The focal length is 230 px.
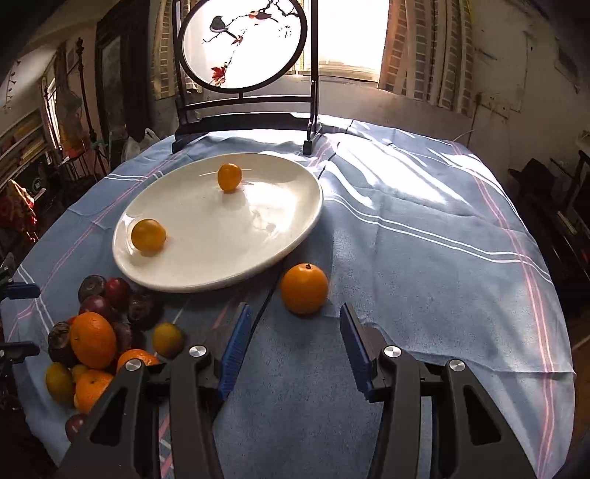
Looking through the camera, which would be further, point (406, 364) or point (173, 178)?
point (173, 178)

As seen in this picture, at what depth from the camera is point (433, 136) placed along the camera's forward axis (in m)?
0.866

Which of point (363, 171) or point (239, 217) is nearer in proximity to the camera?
point (239, 217)

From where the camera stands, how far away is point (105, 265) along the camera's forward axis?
0.680 ft

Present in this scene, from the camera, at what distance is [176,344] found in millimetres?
142

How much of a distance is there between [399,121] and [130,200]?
1.123m

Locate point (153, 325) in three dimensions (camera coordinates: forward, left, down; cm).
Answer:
(16.3, 12.5, 6.5)

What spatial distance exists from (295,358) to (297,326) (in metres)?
0.026

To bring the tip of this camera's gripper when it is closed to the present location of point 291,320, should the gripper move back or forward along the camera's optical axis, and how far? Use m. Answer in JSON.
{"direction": "forward", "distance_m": 0.040}

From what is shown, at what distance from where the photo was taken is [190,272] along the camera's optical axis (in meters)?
0.201

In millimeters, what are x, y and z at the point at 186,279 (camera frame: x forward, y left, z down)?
(193, 102, 26)

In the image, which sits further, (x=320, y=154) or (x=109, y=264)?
(x=320, y=154)

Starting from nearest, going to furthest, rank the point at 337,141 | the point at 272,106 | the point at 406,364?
1. the point at 406,364
2. the point at 337,141
3. the point at 272,106

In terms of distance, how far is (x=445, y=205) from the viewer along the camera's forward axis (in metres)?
0.290

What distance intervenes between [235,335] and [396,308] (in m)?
0.143

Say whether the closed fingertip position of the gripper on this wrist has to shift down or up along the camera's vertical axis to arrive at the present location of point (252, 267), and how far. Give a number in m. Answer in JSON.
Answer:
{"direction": "up", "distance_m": 0.024}

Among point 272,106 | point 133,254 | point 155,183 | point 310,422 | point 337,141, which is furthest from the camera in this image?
point 272,106

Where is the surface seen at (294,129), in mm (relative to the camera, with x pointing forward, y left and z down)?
(454, 4, -269)

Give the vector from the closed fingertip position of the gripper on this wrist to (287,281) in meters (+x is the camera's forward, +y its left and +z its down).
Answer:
(0.038, 0.008, -0.014)

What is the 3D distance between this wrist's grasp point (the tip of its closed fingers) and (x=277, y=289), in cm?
6.3

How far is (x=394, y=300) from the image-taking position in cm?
18.3

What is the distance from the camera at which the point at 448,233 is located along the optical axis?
0.246 m

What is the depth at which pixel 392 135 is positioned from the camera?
52.4 centimetres

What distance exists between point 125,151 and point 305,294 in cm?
141.1

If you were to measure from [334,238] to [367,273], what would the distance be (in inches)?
1.94

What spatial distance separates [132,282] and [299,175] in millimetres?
241

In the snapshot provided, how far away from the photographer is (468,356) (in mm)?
134
